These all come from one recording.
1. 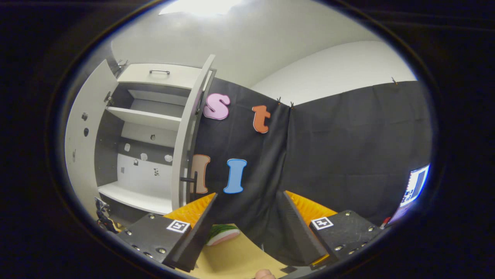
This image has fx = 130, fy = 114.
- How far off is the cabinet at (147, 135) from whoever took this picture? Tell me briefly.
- That's 57.0 centimetres.
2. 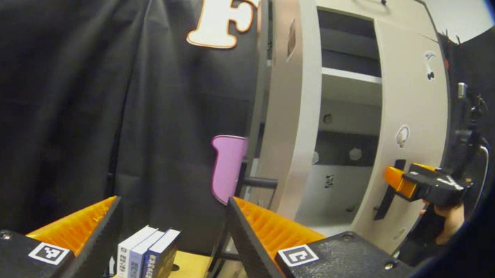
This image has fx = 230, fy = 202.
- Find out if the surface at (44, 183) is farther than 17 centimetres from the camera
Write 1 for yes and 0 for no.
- 1
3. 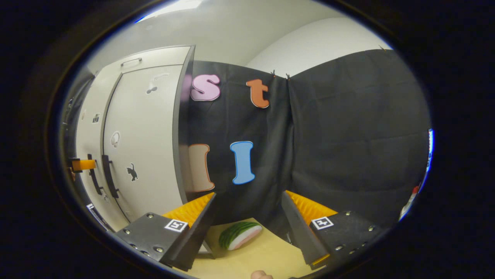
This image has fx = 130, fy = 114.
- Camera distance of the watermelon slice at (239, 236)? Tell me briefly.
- Looks like 46.6 centimetres.
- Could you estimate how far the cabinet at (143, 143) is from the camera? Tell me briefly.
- Estimated at 23.9 centimetres.
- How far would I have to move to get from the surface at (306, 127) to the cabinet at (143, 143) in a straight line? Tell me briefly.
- Roughly 92.5 centimetres.
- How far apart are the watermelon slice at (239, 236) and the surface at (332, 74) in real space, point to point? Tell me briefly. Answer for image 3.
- Best guess: 126.7 centimetres.
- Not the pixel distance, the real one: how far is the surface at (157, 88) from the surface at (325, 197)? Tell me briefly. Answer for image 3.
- Approximately 106.3 centimetres.
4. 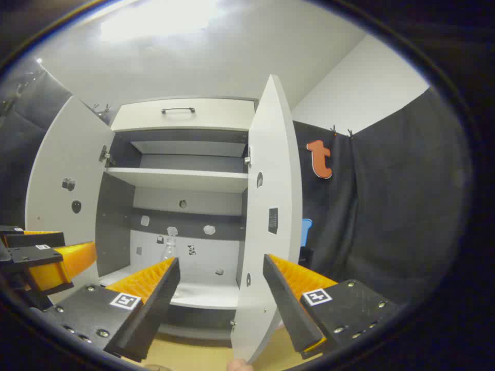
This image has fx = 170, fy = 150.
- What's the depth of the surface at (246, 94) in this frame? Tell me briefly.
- Approximately 185.6 centimetres.
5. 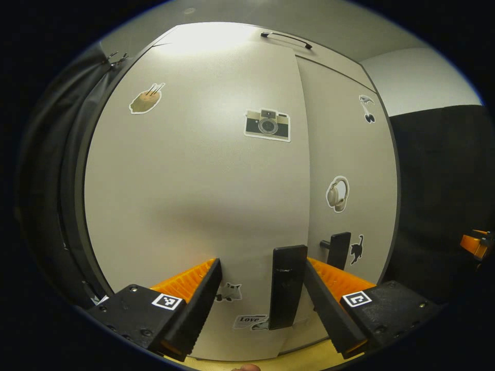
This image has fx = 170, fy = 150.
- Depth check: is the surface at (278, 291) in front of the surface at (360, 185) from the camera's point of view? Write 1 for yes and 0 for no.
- 1
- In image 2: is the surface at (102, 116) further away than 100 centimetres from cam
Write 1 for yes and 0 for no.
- 0
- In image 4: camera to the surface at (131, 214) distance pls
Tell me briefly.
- 58.8 centimetres, roughly.
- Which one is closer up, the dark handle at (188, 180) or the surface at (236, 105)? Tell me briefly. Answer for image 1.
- The dark handle at (188, 180), it seems.
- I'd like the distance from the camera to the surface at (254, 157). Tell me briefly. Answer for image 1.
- 97.3 centimetres, roughly.
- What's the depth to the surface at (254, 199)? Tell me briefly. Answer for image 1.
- I'd estimate 95.4 centimetres.
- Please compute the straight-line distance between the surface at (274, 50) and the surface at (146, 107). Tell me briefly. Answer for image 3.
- 185.6 centimetres
